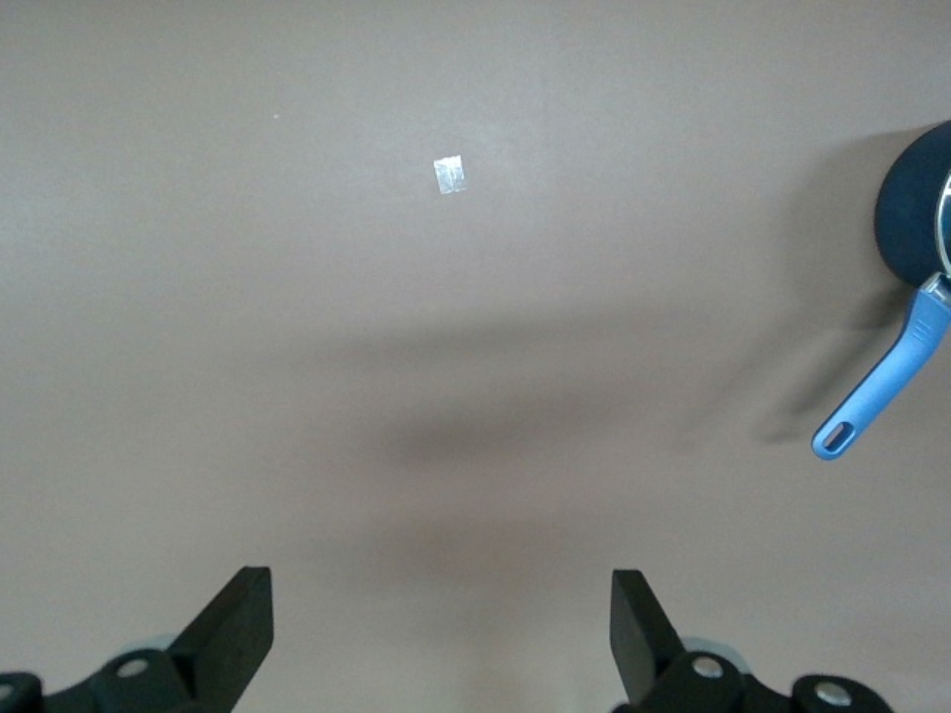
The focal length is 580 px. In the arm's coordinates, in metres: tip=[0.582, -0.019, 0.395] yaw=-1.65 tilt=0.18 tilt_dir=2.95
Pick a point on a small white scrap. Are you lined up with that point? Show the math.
Small white scrap: pixel (448, 173)
Going straight down, the gripper lands at: (477, 317)
Gap right in the picture ≈ -0.023 m
Gap up in the picture ≈ 0.132 m
Picture right, in the arm's axes = (cos(yaw), sin(yaw)) = (cos(-1.65), sin(-1.65)) = (-0.079, -0.997)
Picture up, in the arm's axes = (-sin(yaw), cos(yaw)) = (0.997, -0.079)
Move = gap right * picture right + gap up * picture up = -0.023 * (-0.079, -0.997) + 0.132 * (0.997, -0.079) = (0.133, 0.013) m
New position = tip + move = (0.582, -0.019) + (0.133, 0.013) = (0.715, -0.006) m
Length of the move = sqrt(0.133^2 + 0.013^2) = 0.134 m
Lined up (within 0.02 m)? 0.134 >= 0.02, so no
